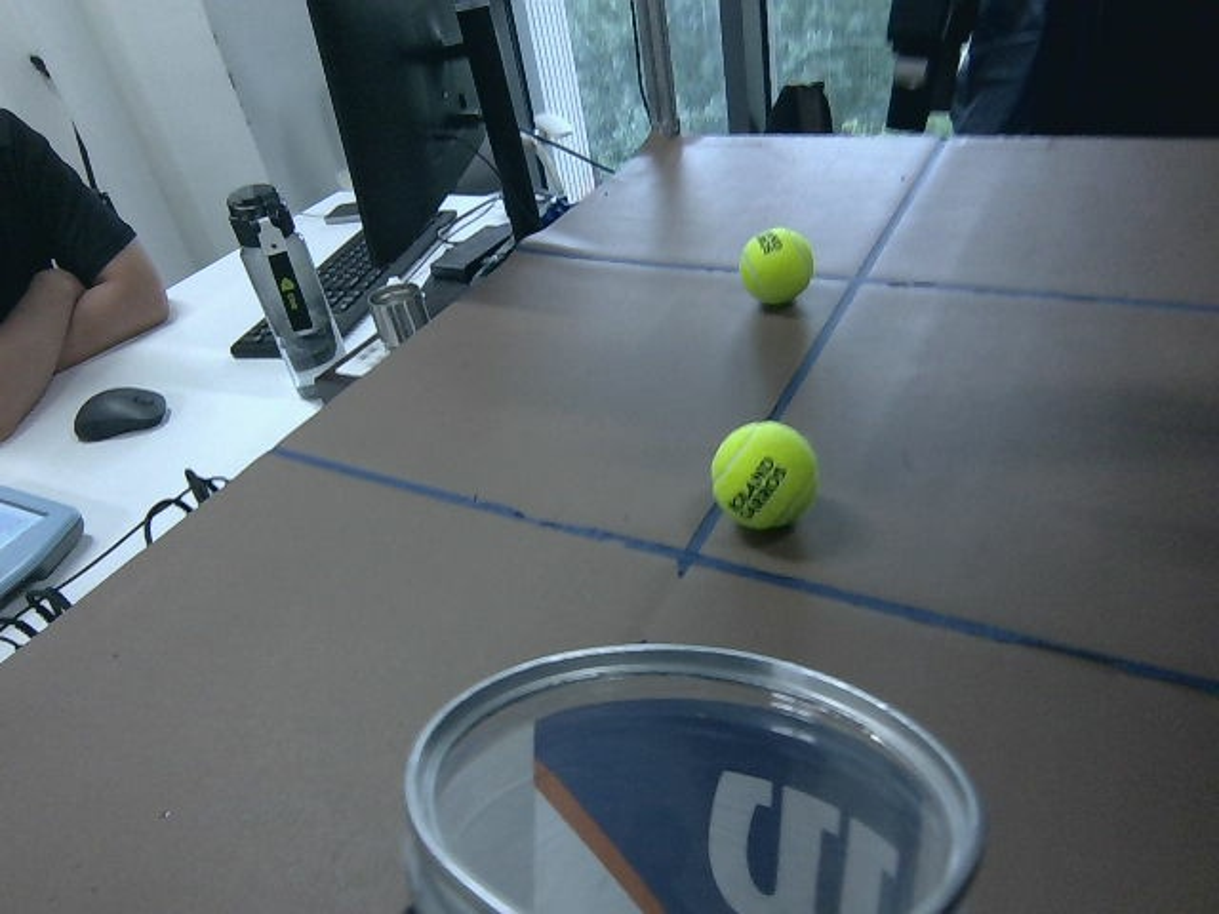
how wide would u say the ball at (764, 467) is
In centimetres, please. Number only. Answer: 6.7
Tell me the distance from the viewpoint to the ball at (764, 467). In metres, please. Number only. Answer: 0.555
